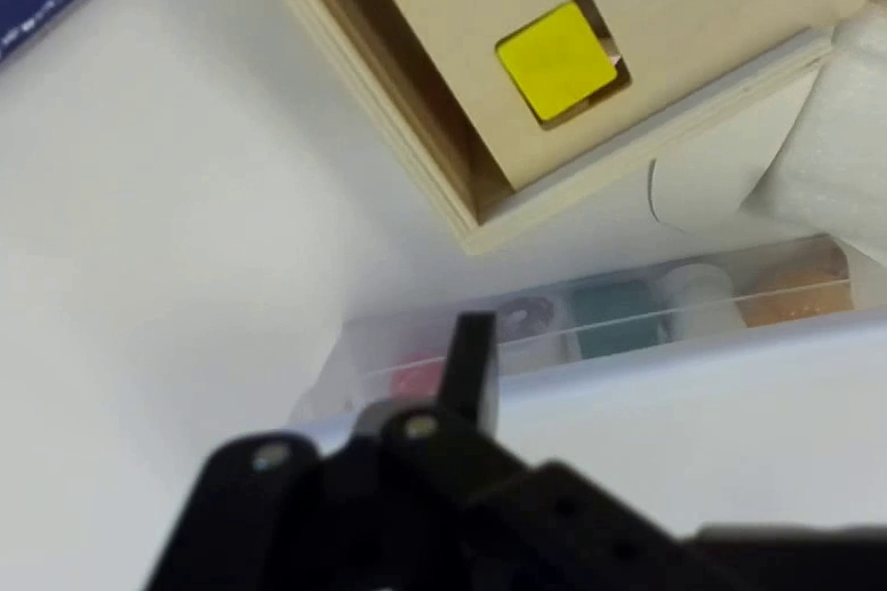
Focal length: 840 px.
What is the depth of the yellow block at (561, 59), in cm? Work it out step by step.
True size ~ 3.1 cm
Edges: (516, 88), (597, 36)
Size in pixels = sqrt((597 - 516)**2 + (88 - 36)**2) = 96 px
Depth = focal length * true size / size in pixels = 840 * 3.1 / 96 = 27.1 cm
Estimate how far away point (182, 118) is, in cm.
40.1
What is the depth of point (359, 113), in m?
0.411
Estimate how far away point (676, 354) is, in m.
0.365
